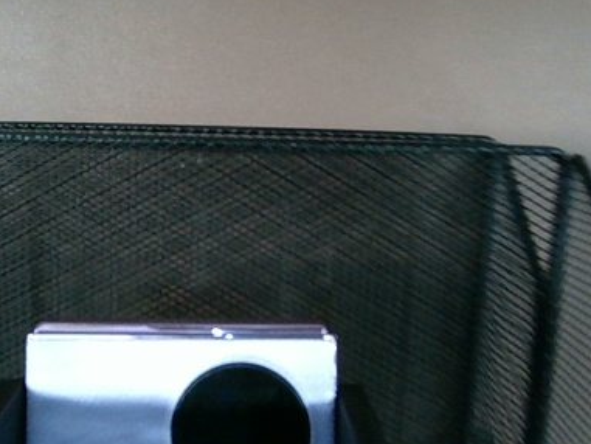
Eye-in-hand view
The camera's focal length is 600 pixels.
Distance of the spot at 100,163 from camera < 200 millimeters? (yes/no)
No.
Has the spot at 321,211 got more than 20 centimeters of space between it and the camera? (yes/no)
Yes.
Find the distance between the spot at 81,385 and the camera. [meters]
About 0.140 meters.
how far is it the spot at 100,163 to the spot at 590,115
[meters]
About 0.211 meters.
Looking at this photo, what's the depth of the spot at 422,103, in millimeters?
About 262 millimeters.
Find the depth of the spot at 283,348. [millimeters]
About 143 millimeters.
